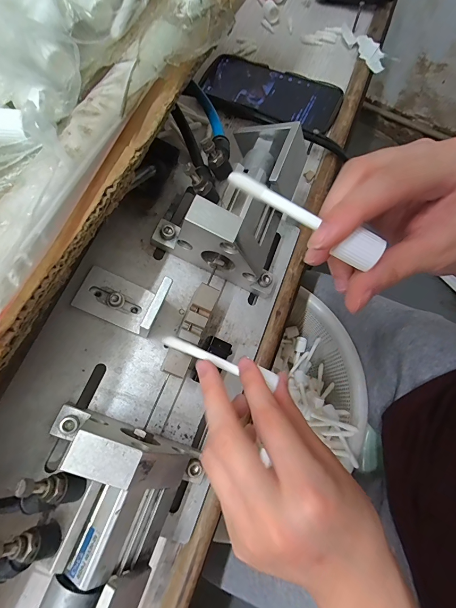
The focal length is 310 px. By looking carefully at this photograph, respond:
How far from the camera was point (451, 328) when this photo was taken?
417 millimetres

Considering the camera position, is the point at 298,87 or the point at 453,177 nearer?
the point at 453,177

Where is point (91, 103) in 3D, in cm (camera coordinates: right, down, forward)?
(-7.7, -11.2, 17.4)

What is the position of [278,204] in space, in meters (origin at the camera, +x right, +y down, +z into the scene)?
(0.025, -0.050, 0.155)

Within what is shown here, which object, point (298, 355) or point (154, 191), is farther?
point (298, 355)

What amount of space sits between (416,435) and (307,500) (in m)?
0.316

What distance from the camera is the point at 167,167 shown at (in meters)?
0.253

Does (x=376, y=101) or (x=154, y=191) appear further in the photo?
(x=376, y=101)

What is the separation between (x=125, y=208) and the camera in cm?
25.8

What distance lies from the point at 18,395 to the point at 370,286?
0.770 feet

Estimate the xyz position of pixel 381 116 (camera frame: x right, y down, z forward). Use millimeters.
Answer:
(643, -786, 1301)

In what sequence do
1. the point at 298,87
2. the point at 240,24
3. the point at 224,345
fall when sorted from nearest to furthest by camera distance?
1. the point at 224,345
2. the point at 298,87
3. the point at 240,24

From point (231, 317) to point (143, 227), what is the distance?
0.350ft

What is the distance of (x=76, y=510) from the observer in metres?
0.163

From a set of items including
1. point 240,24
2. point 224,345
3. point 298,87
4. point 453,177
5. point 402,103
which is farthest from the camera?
point 402,103

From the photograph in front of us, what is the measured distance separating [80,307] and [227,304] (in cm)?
11.6

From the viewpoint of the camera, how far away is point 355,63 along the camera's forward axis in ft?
1.309

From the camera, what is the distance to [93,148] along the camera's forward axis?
6.56 inches

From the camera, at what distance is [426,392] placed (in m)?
0.389

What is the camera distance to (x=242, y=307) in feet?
0.898

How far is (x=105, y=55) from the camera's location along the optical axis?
0.209m

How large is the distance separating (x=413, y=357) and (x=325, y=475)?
0.312 m

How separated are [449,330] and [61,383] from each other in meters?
0.456
